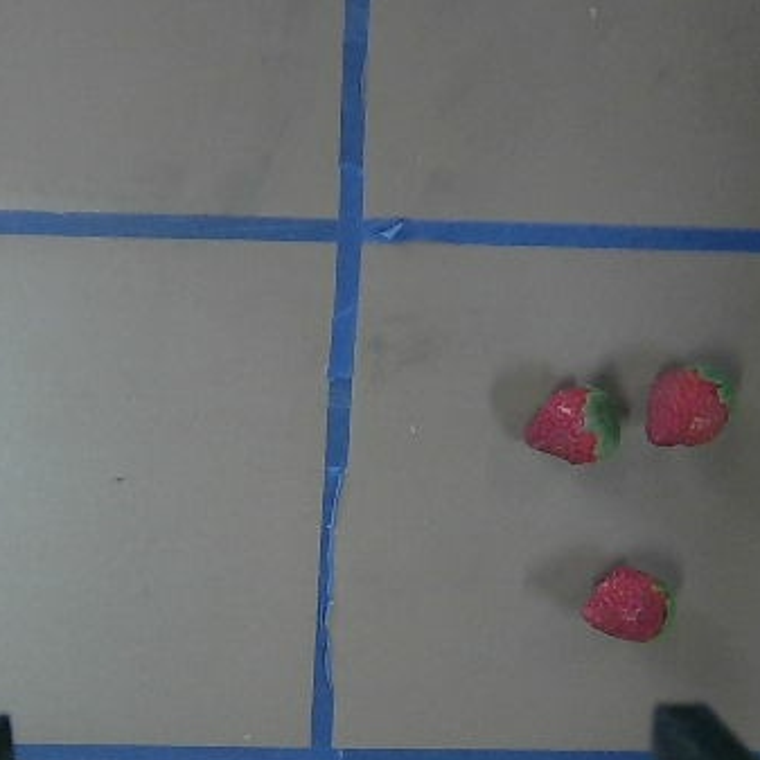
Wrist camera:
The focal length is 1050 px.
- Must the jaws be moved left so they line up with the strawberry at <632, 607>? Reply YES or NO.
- NO
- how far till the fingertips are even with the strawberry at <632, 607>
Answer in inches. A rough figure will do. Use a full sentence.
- To be level with the strawberry at <632, 607>, the gripper must still advance 10 inches.
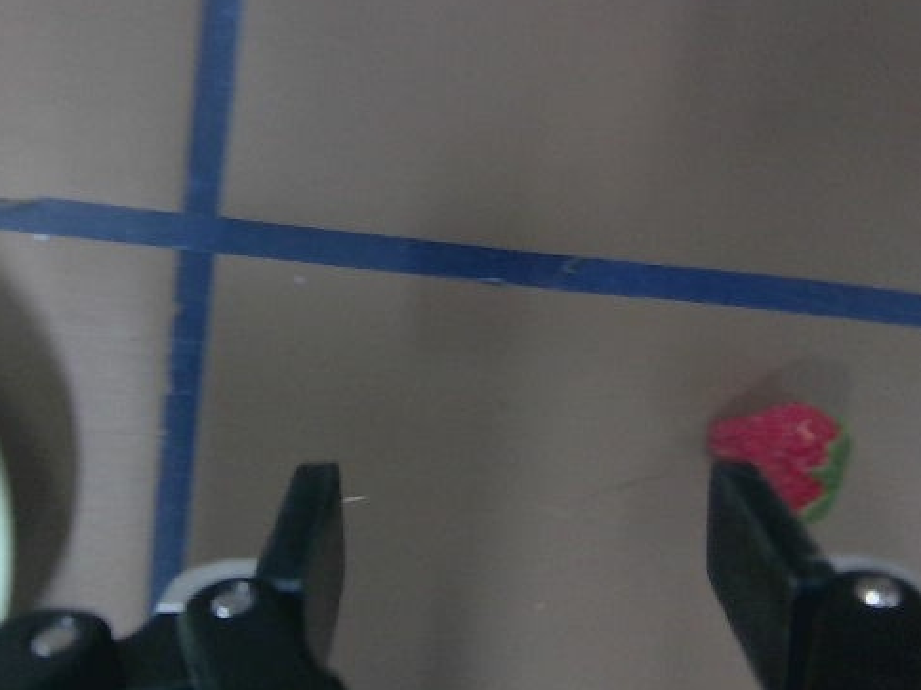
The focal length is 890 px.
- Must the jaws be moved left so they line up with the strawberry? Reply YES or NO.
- NO
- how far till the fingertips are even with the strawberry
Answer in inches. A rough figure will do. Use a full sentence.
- To be level with the strawberry, the gripper must still advance 3 inches.
